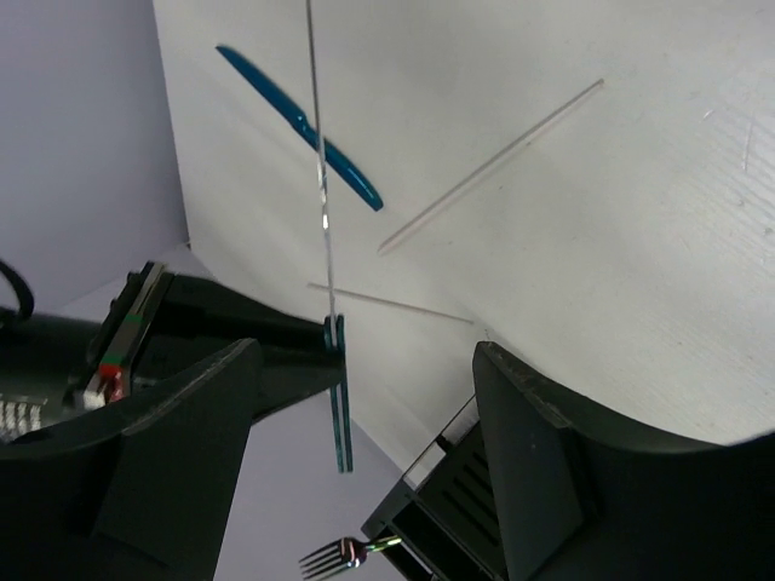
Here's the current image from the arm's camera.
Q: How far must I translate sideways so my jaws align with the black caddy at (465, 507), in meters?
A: Around 0.06 meters right.
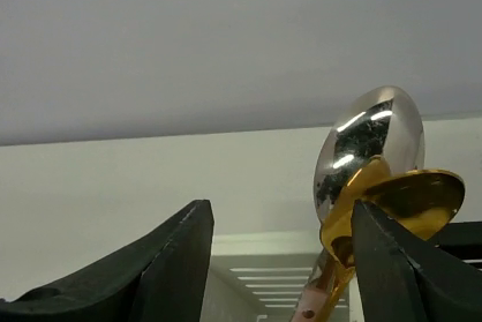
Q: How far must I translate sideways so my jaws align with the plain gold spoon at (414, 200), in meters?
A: Around 0.04 meters right.
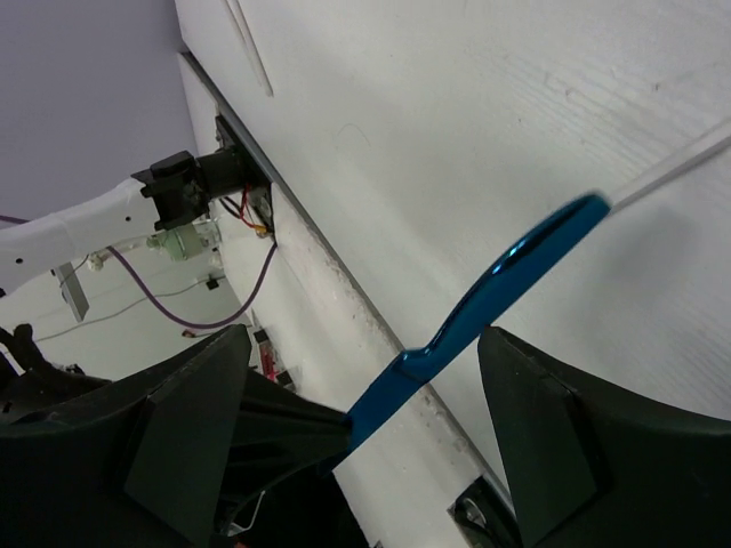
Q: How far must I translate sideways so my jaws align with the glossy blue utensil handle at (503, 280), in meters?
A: Around 0.05 meters right.
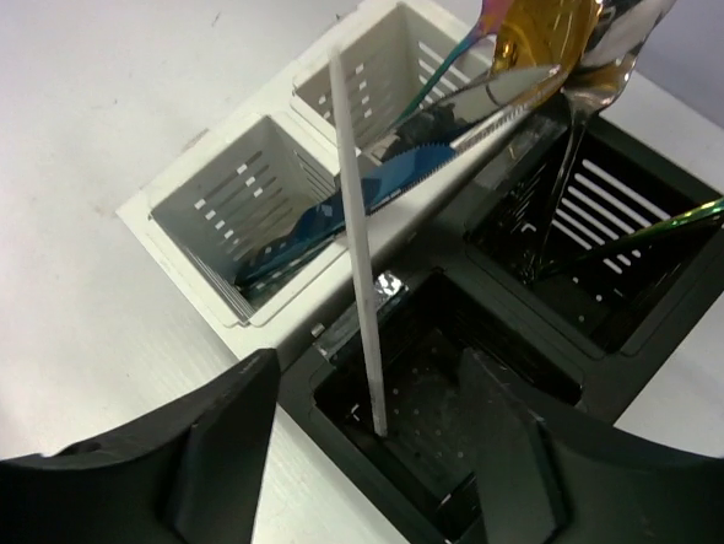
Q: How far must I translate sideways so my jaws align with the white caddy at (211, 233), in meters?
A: Around 0.08 meters left.
